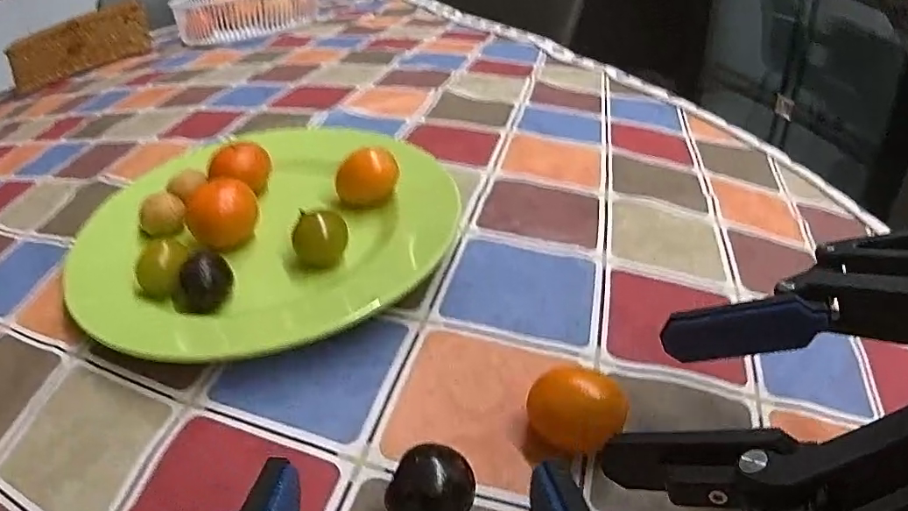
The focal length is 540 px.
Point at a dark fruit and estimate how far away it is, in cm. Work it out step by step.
Position in the image: (432, 486)
Edge pixels: (387, 487), (475, 487)
Apparent span = 475 - 387 = 88 px
Actual span ≈ 2.7 cm
Distance = focal length · actual span / apparent span = 540 · 2.7 / 88 = 16.6 cm
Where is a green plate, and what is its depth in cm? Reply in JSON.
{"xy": [281, 304], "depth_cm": 24.0}
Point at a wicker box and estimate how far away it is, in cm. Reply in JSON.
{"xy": [106, 35], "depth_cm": 69.5}
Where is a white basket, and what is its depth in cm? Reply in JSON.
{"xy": [252, 8], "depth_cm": 70.8}
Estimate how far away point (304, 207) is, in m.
0.308
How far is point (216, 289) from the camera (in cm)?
23.4
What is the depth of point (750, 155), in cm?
39.0
